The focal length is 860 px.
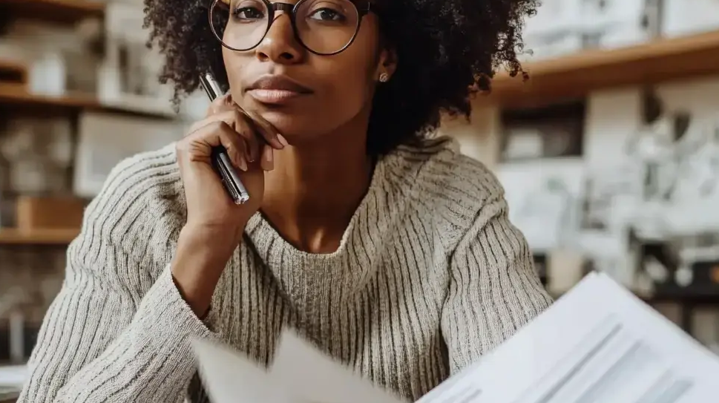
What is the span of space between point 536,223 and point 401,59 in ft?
5.10

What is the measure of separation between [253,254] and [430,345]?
0.74 feet

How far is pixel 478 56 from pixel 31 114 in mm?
2205

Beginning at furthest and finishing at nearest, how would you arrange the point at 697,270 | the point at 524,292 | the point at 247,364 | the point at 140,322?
the point at 697,270 → the point at 524,292 → the point at 140,322 → the point at 247,364

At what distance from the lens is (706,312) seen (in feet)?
7.63

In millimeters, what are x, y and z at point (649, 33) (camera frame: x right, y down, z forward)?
(780, -452, 2357)

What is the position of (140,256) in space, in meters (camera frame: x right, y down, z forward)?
(-0.23, 0.06, 0.91)

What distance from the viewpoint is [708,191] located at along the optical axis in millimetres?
2272

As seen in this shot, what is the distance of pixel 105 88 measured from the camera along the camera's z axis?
3045 mm

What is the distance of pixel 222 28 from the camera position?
110cm

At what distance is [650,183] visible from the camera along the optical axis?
7.79 feet

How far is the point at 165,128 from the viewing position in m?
3.29

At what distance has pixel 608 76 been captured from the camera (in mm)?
2346

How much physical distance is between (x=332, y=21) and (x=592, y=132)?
1710 millimetres

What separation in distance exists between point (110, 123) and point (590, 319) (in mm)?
2713

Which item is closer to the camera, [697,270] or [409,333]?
[409,333]

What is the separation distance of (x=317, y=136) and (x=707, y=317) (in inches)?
66.5

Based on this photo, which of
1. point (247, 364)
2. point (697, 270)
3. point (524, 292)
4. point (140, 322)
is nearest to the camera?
point (247, 364)

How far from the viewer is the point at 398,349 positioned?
0.99 metres

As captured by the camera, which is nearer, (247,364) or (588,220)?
(247,364)

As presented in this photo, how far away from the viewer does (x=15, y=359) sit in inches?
108

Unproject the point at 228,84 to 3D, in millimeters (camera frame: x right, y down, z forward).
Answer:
(-162, -146, 1063)
